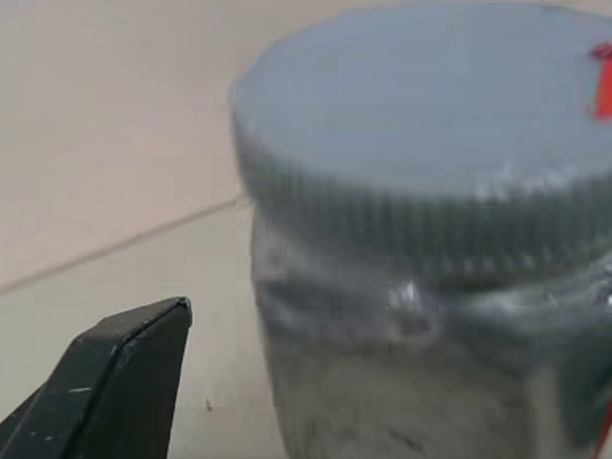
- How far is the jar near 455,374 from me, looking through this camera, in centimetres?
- approx. 6 cm
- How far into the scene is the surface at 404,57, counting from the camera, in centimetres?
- approx. 7 cm
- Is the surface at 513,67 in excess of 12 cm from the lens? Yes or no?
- no
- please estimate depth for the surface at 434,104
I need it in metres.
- approx. 0.06 m
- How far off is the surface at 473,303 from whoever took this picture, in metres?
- approx. 0.06 m
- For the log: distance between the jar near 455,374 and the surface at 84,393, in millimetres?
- approx. 40 mm
